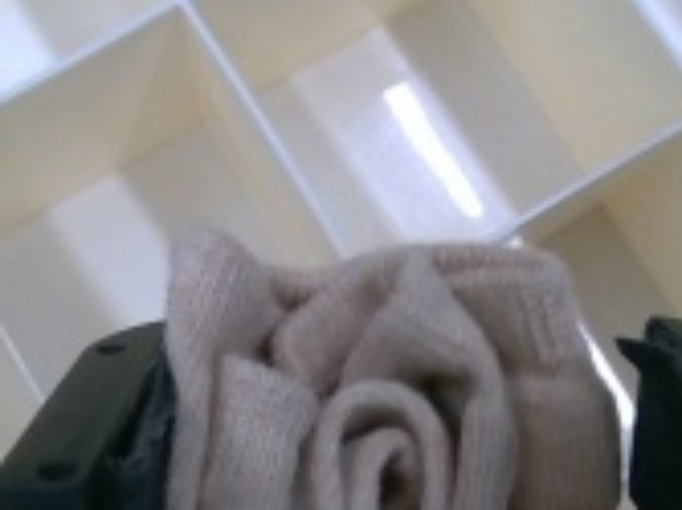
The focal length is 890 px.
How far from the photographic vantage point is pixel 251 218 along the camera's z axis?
18.4cm

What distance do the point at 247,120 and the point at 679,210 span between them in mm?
81

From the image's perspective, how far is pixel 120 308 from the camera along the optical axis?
0.582ft

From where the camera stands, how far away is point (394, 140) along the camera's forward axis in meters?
0.190

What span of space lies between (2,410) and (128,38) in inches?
3.04

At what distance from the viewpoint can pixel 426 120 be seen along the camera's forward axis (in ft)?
0.629

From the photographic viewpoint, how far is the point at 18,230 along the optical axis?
0.590ft

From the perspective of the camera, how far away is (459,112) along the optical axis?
19.3 cm

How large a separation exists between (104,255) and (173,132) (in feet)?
0.094

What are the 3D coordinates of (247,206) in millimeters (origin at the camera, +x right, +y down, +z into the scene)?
(-19, -10, 185)

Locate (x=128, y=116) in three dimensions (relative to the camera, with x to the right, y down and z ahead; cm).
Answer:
(-3.9, -2.5, 16.6)

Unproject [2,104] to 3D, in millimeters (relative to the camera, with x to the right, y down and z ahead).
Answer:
(-53, -23, 139)

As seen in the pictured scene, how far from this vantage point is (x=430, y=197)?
188 mm

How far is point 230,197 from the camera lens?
18.5 cm

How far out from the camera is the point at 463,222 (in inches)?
7.36

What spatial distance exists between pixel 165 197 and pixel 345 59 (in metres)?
0.049

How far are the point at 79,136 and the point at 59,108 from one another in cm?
1.3
